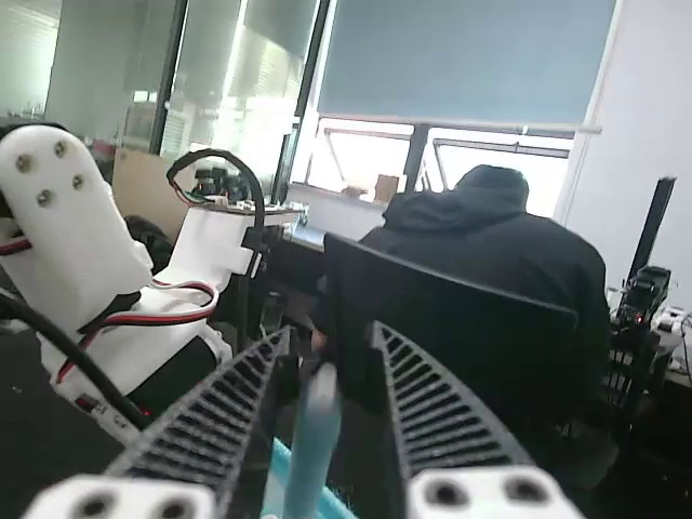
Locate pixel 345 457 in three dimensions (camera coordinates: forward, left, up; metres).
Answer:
(0.470, -0.005, -0.193)

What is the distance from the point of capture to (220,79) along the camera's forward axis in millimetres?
2882

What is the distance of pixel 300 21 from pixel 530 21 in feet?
4.817

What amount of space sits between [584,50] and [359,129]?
120.5 centimetres

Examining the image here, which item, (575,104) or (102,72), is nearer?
(575,104)

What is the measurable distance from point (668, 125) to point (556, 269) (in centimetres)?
147.1

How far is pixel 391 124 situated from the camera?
263.1 cm

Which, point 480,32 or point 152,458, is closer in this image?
point 152,458

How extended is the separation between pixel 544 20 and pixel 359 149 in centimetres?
112.5

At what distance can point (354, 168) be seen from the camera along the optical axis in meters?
2.850

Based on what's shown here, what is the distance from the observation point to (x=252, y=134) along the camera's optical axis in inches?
118.89

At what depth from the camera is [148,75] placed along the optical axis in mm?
2755

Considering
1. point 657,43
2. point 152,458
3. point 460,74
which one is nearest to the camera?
point 152,458

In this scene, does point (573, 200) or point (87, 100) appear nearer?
point (573, 200)

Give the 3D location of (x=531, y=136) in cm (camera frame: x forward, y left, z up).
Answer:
(213.3, -82.6, 51.5)

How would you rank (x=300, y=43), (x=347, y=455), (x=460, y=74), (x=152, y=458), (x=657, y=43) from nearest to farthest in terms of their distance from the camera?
1. (x=152, y=458)
2. (x=347, y=455)
3. (x=657, y=43)
4. (x=460, y=74)
5. (x=300, y=43)

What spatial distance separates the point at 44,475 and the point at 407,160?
2.373m

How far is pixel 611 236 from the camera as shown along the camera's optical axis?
6.224 feet

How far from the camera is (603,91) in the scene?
1.913 m

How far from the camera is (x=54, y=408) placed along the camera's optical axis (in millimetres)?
471

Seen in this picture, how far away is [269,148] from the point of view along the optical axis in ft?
10.093

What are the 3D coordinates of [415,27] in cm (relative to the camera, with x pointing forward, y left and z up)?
(249.6, -38.1, 115.5)

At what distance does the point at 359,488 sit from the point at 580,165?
1.888 metres
